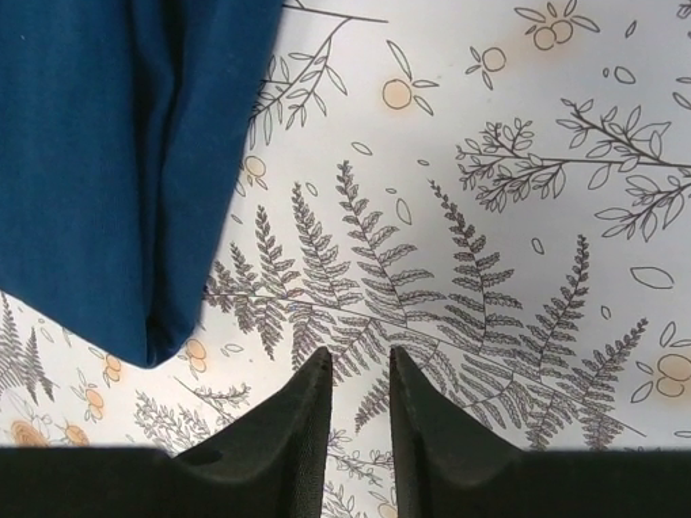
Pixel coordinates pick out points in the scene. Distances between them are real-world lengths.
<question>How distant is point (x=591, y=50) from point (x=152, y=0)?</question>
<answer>~0.118 m</answer>
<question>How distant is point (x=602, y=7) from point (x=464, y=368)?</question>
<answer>~0.106 m</answer>
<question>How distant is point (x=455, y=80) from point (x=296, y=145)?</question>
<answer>~0.054 m</answer>
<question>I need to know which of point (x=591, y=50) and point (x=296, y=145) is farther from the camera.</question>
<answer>Point (x=296, y=145)</answer>
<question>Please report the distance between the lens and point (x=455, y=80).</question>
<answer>~0.141 m</answer>
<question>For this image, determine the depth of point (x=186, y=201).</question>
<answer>~0.184 m</answer>
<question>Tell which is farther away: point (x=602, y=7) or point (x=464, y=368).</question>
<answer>Point (x=464, y=368)</answer>
